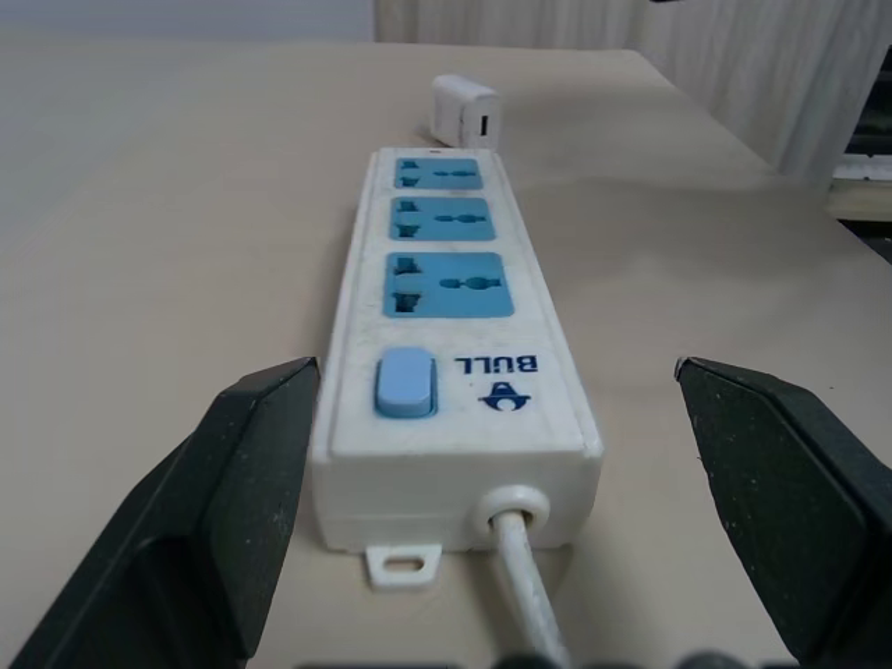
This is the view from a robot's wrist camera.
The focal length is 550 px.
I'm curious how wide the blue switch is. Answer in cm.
1.2 centimetres
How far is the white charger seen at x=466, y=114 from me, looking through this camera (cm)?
29.8 centimetres
